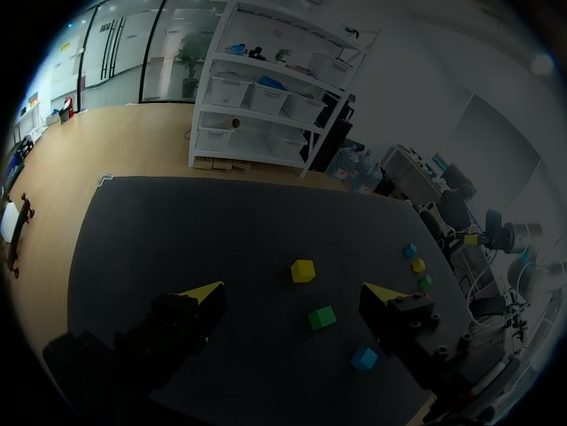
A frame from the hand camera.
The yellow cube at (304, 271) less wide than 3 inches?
yes
